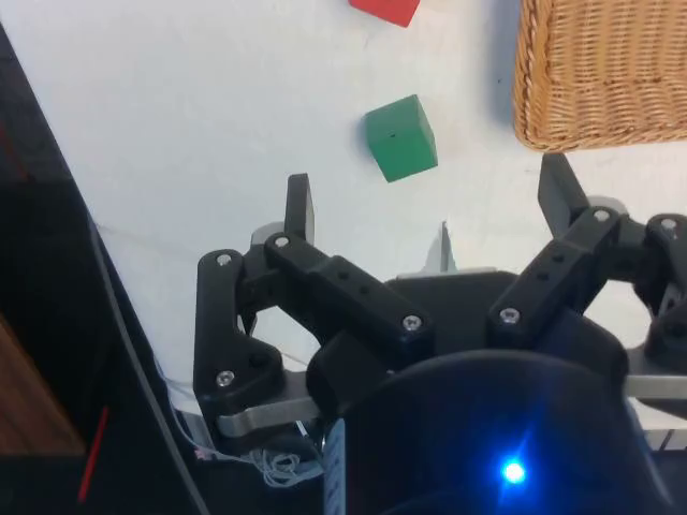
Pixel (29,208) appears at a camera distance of 1201 mm.
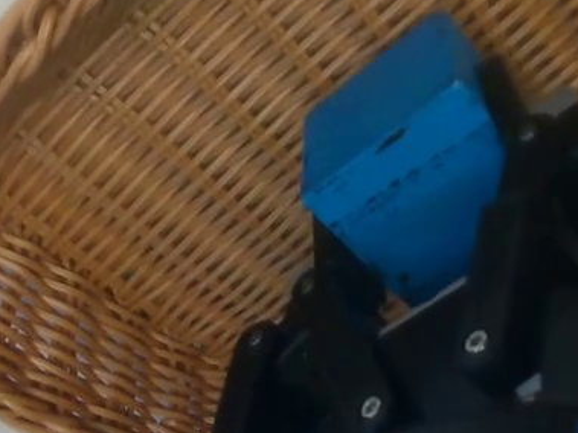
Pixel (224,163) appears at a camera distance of 307 mm.
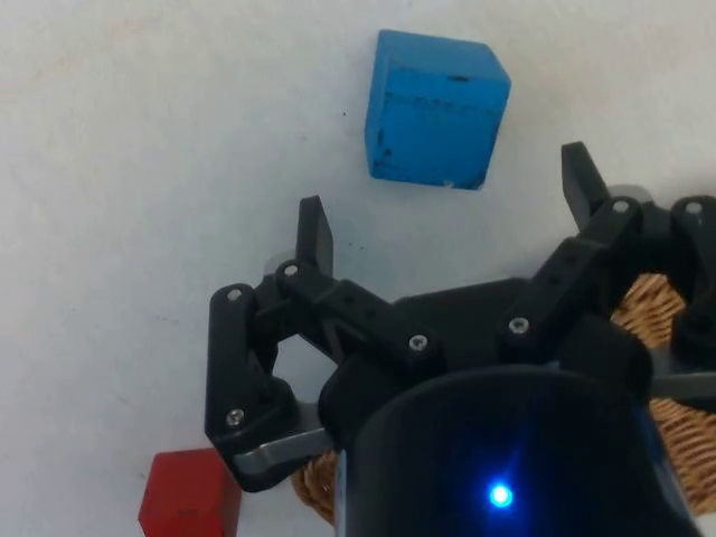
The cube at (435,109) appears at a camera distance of 271 mm.
